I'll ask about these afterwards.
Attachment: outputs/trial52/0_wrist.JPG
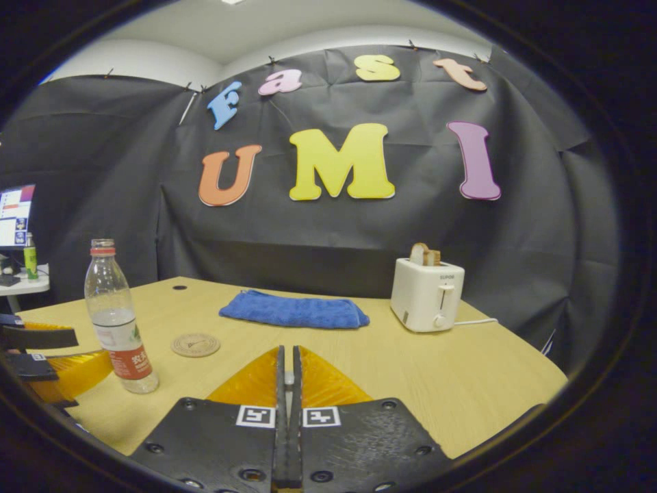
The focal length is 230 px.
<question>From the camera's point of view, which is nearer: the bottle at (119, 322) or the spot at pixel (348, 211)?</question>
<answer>the bottle at (119, 322)</answer>
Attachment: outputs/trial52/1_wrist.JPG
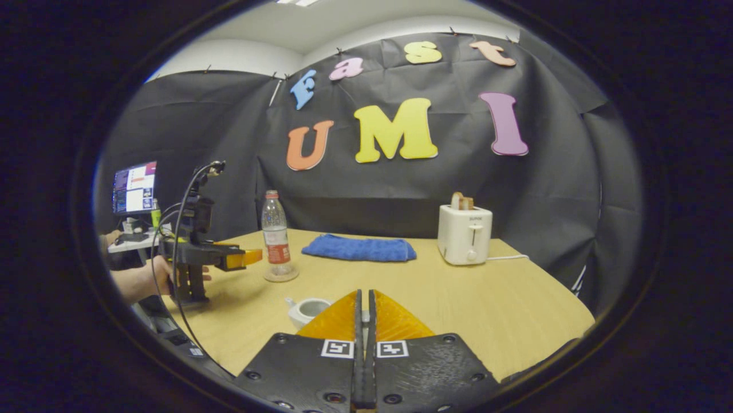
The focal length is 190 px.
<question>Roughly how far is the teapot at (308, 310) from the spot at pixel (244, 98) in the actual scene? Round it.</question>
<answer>approx. 152 cm</answer>
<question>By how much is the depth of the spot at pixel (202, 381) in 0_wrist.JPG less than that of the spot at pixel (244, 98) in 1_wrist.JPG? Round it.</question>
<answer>64 cm</answer>
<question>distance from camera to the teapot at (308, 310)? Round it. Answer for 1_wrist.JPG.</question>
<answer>approx. 20 cm</answer>
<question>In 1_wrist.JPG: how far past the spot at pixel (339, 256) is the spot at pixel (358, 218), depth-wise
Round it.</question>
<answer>approx. 25 cm</answer>
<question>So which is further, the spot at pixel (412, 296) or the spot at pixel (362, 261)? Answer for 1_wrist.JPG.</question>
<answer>the spot at pixel (362, 261)</answer>
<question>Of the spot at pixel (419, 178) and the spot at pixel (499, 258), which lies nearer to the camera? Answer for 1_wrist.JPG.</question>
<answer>the spot at pixel (499, 258)</answer>
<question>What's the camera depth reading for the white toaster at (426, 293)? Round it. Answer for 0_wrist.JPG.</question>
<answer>approx. 41 cm</answer>
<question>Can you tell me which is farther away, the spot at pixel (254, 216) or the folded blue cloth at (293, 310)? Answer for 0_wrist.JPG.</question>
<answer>the spot at pixel (254, 216)</answer>
